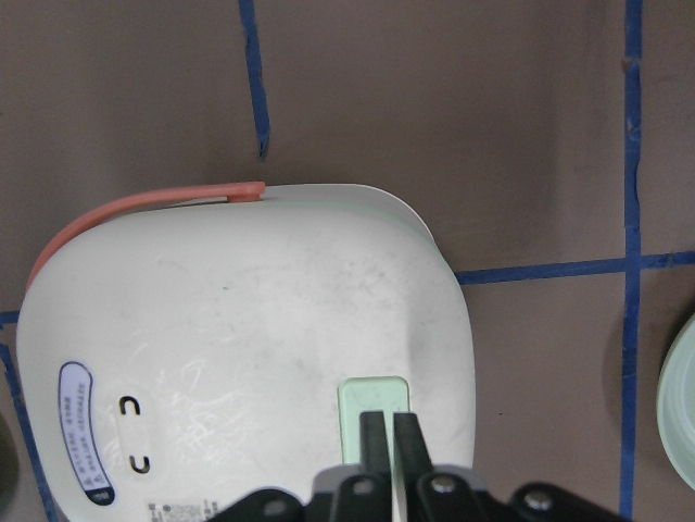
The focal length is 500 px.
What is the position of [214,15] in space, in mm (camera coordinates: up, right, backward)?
(159, -92, -329)

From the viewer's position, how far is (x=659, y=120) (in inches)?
12.57

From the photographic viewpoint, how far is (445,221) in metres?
0.347

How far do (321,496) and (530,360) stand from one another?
0.283m

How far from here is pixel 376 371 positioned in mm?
179

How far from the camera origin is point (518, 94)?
12.73 inches

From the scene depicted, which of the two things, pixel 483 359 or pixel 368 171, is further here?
pixel 483 359

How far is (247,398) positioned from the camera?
0.602 ft

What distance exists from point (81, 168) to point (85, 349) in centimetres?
22.5

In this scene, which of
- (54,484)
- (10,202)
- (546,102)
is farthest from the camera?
(10,202)

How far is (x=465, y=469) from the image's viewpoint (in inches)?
5.32

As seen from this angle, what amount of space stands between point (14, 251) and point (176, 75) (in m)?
0.189

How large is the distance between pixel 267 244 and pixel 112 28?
0.256 metres

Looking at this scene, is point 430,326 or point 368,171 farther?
point 368,171

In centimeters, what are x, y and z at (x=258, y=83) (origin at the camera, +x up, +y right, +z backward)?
(11.7, -6.4, -33.7)

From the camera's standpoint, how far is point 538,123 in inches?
12.86

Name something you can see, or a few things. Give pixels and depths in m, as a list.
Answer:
- button (375, 398): 0.180 m

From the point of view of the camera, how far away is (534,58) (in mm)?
317
